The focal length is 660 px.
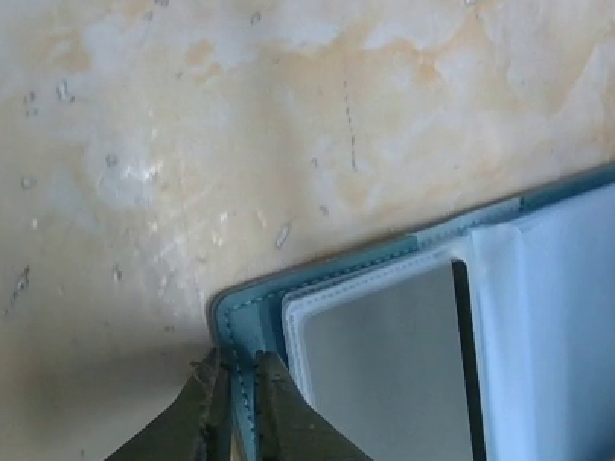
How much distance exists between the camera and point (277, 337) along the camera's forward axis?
0.15 metres

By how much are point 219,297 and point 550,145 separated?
116 mm

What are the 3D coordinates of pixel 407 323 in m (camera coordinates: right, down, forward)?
(0.026, 0.024, 0.174)

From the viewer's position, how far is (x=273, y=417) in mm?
104

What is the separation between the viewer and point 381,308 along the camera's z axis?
0.17 meters

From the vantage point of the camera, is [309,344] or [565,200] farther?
[565,200]

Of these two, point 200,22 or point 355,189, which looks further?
point 355,189

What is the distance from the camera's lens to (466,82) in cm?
18.5

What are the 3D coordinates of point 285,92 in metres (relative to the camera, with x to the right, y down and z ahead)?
(-0.006, -0.032, 0.154)

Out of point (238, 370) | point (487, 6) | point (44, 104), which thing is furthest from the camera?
point (487, 6)

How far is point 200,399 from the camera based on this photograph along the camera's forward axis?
0.11 m

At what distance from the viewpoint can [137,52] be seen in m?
0.13

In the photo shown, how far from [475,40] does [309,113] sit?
2.26 inches

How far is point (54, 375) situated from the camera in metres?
0.13

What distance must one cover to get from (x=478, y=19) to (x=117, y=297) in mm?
122

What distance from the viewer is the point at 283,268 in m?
0.16

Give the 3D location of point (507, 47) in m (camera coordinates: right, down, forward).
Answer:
(0.055, -0.050, 0.193)

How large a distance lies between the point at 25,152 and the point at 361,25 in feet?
0.28

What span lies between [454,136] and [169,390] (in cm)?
10.1

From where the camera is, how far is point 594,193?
0.21m

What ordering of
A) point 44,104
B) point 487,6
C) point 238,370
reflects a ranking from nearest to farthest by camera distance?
1. point 44,104
2. point 238,370
3. point 487,6

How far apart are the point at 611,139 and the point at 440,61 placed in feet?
0.25

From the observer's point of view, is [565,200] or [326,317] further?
[565,200]
